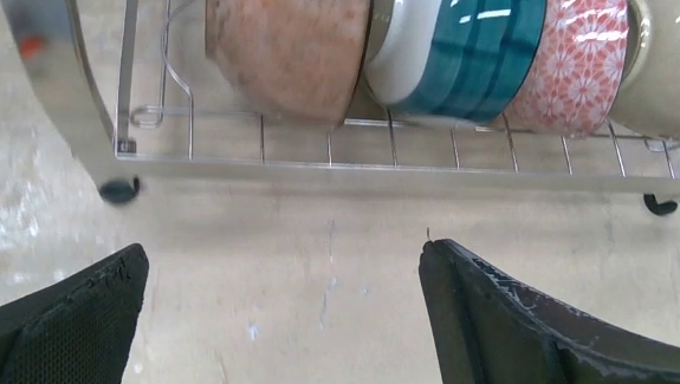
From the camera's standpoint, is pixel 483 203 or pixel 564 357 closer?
pixel 564 357

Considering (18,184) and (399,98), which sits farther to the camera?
(18,184)

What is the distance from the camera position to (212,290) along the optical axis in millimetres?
292

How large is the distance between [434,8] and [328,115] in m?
0.07

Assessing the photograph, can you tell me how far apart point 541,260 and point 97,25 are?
332 mm

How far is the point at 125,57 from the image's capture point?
0.29 m

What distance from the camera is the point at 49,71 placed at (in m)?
0.17

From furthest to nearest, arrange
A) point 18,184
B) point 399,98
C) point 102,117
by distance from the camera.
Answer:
point 18,184
point 399,98
point 102,117

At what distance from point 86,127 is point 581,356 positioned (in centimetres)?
19.5

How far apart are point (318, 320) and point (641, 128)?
22.4cm

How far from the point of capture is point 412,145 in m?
0.35

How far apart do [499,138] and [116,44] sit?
0.27m

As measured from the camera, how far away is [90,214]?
0.29 meters

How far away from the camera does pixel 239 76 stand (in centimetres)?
21.9

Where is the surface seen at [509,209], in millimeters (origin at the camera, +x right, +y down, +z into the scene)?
(116, 12, 354)

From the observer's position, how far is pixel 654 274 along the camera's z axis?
1.205ft

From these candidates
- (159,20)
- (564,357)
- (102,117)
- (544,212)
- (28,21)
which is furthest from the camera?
(544,212)

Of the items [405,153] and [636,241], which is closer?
[405,153]

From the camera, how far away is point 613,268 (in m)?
0.36

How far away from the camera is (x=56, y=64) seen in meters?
0.17

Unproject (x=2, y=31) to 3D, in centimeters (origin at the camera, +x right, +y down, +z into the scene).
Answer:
(-21.1, -10.1, 30.2)

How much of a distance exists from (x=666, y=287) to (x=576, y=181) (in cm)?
11.5

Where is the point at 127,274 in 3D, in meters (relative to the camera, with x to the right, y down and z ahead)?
(-0.054, 0.021, 0.128)
